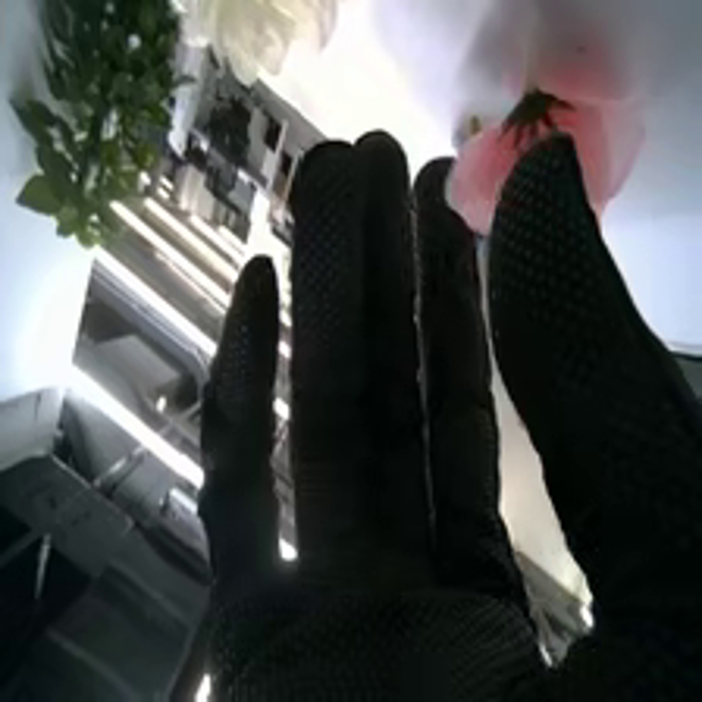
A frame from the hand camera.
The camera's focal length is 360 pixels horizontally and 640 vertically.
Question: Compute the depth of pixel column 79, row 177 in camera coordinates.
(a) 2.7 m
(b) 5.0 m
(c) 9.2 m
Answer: (a) 2.7 m

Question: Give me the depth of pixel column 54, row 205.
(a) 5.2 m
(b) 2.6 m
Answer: (b) 2.6 m

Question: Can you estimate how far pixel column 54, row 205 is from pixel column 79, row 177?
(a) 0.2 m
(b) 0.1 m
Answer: (a) 0.2 m

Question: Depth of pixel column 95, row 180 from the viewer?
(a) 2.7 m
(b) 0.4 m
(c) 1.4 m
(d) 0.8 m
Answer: (a) 2.7 m

